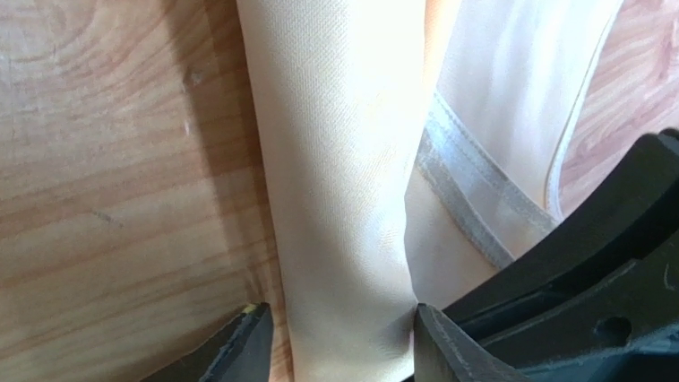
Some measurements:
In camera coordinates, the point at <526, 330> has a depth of 15.5cm.
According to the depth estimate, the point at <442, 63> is 18.6cm from the camera.
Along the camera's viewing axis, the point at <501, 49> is 21.3cm out.
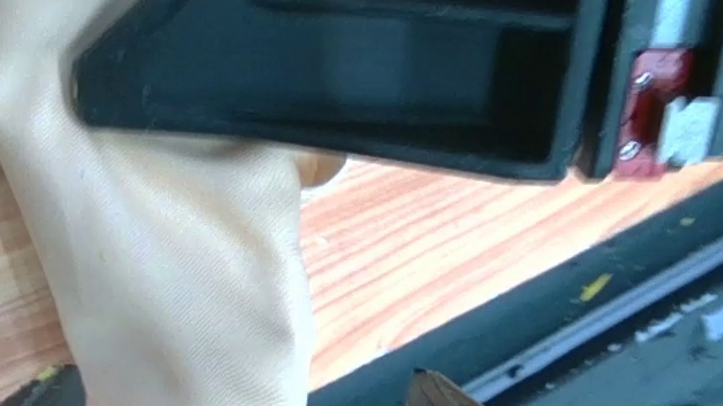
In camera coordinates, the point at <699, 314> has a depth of 31.7cm.
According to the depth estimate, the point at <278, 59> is 14.2cm from the camera.
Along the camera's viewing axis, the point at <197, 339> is 16.0cm out.
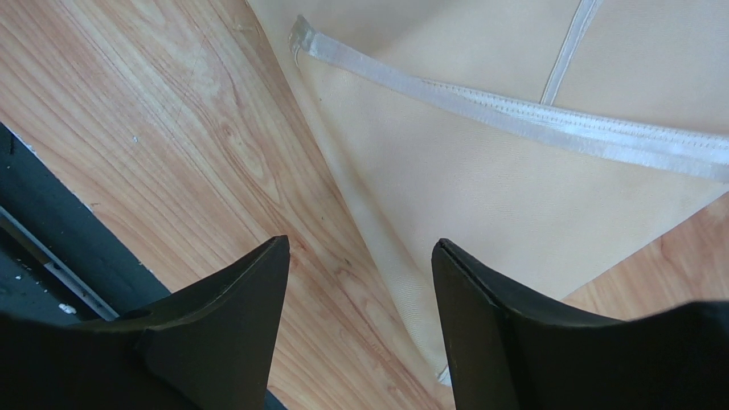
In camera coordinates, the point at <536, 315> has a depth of 7.0cm.
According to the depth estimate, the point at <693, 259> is 24.8cm from the camera.
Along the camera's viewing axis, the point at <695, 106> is 22.3cm out.
